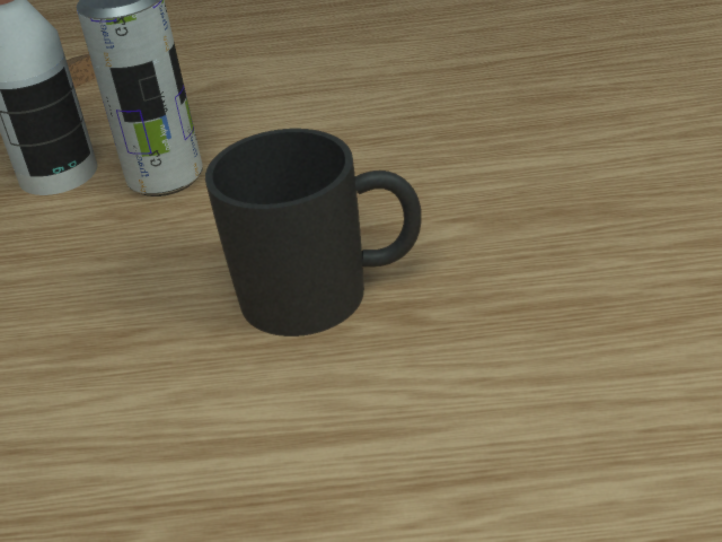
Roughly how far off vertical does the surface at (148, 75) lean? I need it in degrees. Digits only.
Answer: 0
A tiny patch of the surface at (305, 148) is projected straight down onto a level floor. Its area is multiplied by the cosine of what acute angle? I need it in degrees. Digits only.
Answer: 89
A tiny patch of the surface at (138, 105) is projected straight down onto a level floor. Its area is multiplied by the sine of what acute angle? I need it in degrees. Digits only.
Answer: 0
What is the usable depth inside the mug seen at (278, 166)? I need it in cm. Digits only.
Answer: 8.4
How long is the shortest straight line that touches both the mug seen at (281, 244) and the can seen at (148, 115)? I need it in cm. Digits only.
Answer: 10.8
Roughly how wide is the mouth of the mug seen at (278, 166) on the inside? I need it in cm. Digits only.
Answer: 7.0
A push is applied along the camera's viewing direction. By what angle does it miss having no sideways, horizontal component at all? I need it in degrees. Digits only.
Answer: 53
